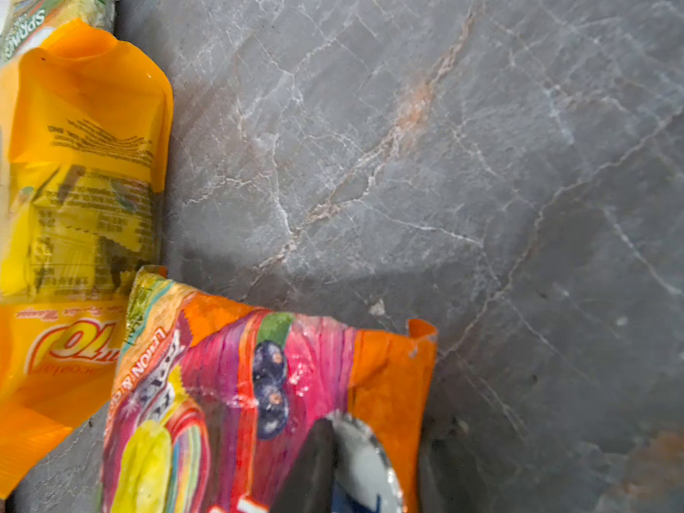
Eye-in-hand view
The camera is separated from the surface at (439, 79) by 11.1 cm.
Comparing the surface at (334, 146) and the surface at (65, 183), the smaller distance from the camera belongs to the surface at (334, 146).
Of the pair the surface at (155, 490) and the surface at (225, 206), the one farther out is the surface at (225, 206).
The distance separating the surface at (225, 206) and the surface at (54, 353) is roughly 7.9 cm.
